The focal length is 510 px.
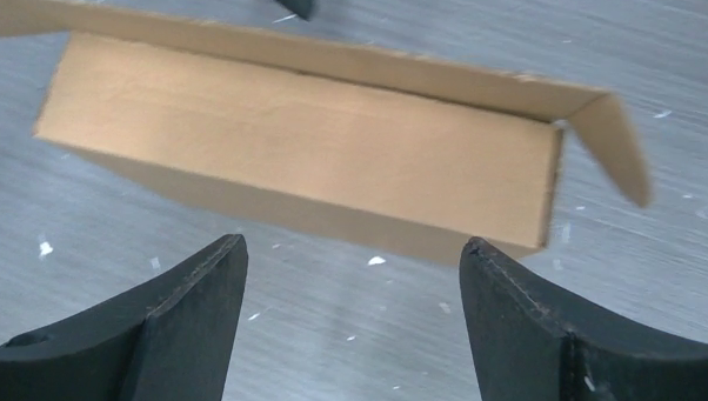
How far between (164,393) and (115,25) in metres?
0.208

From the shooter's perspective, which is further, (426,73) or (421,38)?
(421,38)

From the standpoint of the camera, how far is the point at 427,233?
260 mm

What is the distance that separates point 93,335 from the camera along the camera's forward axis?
3.04 inches

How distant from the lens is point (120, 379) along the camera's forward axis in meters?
0.075

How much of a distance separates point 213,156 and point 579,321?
0.199 metres

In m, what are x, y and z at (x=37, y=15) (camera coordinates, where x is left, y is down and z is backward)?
(0.152, -0.088, -0.241)

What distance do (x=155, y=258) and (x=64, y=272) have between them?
0.079 meters

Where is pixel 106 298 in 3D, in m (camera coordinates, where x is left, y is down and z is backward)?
(0.202, 0.080, -0.418)

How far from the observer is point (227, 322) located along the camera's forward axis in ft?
0.435

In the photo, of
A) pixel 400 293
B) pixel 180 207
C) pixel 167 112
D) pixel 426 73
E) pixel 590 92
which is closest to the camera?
pixel 590 92

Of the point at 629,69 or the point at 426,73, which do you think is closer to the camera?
the point at 426,73

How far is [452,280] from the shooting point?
1.322 ft

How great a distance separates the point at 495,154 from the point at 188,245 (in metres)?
0.283

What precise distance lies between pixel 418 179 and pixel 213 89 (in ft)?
0.364

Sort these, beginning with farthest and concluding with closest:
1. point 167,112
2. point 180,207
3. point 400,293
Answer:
point 180,207
point 400,293
point 167,112

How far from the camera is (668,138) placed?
41.9 centimetres

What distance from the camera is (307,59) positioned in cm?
23.3

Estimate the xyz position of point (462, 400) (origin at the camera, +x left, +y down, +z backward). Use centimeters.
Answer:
(-8.1, 14.9, -38.1)

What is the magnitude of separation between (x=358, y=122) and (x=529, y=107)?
0.259 feet

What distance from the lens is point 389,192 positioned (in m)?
0.237

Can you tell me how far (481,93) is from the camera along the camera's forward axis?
0.223 metres

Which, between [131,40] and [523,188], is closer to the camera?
[523,188]
